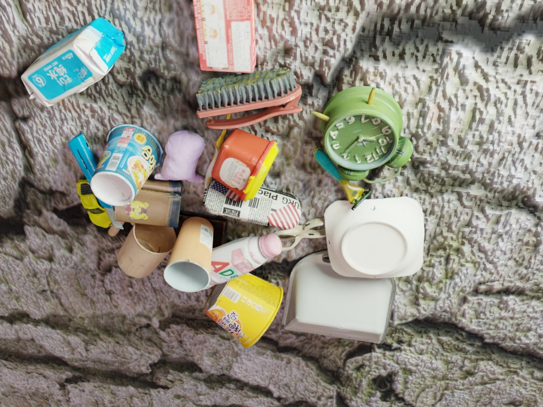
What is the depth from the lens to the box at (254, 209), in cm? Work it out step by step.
Edge pixels: (204, 194), (301, 214)
Physical size across the line of sight ≈ 16.4 cm
Apparent size = √((301 - 204)² + (214 - 194)²) = 99 px
Focal length ≈ 520 px
Distance = focal length × physical size / apparent size = 520 × 16.4 / 99 = 86.1 cm
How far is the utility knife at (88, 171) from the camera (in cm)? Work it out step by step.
Edge pixels: (74, 137), (122, 228)
Physical size across the line of sight ≈ 18.1 cm
Apparent size = √((122 - 74)² + (228 - 137)²) = 103 px
Distance = focal length × physical size / apparent size = 520 × 18.1 / 103 = 91.4 cm
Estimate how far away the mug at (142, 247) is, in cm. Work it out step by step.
Edge pixels: (159, 226), (129, 276)
Physical size across the line of sight ≈ 11.1 cm
Apparent size = √((159 - 129)² + (276 - 226)²) = 58 px
Distance = focal length × physical size / apparent size = 520 × 11.1 / 58 = 99.5 cm
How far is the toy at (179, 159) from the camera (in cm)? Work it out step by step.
Edge pixels: (180, 130), (180, 180)
Physical size across the line of sight ≈ 8.2 cm
Apparent size = 180 - 130 = 50 px
Distance = focal length × physical size / apparent size = 520 × 8.2 / 50 = 85.3 cm
